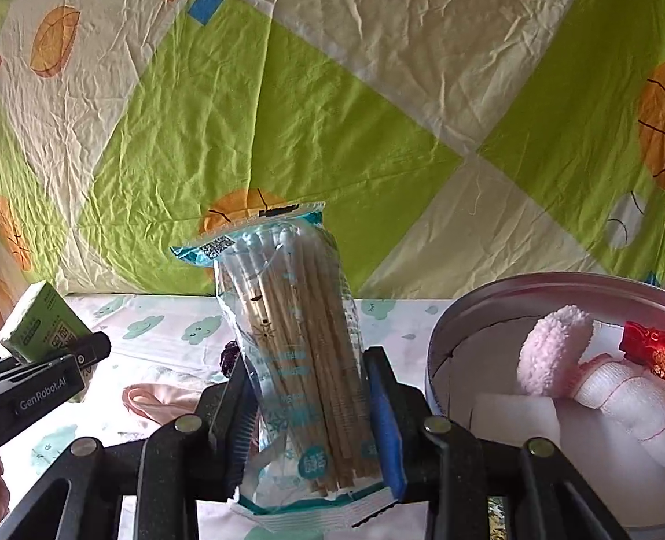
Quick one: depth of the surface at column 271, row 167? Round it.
37 centimeters
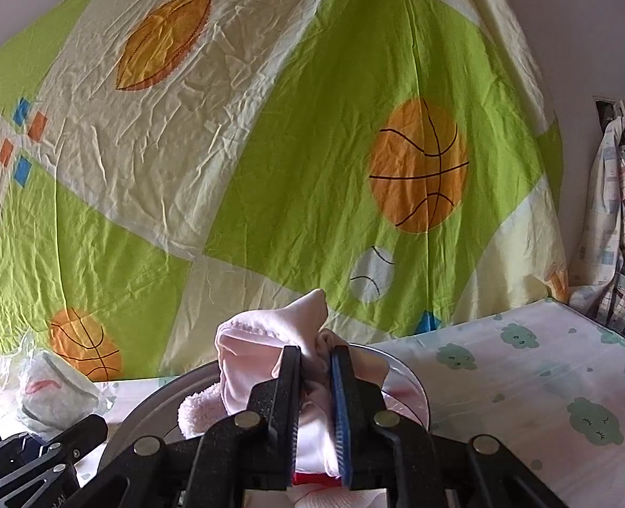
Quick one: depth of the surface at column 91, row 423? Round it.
14 centimeters
